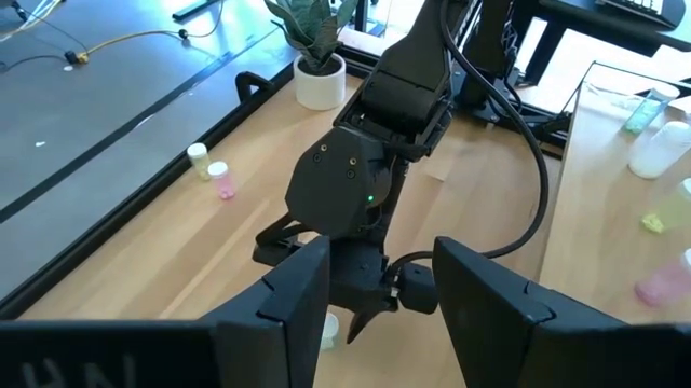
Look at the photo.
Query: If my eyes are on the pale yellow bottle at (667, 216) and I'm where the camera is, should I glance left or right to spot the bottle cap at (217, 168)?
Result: left
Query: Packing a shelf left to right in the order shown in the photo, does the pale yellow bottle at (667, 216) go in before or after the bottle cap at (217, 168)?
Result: after
